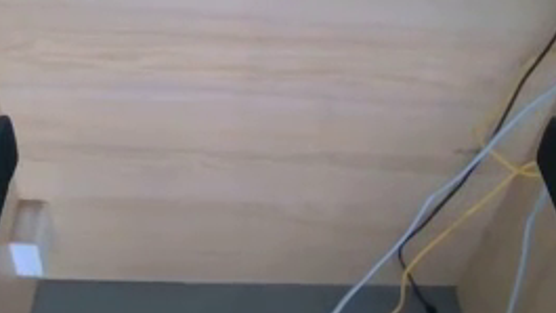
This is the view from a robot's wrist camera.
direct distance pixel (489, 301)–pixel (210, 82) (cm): 55.7
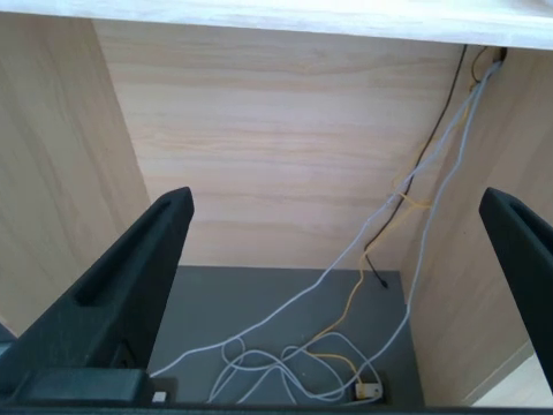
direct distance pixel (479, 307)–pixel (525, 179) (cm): 26.4
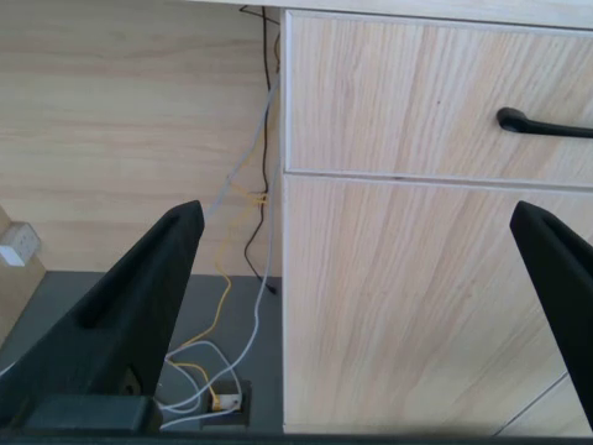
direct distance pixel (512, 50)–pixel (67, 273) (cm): 125.6
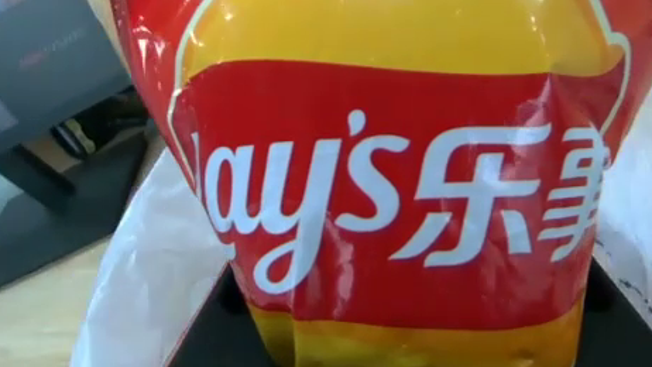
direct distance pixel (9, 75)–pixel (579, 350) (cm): 51.2
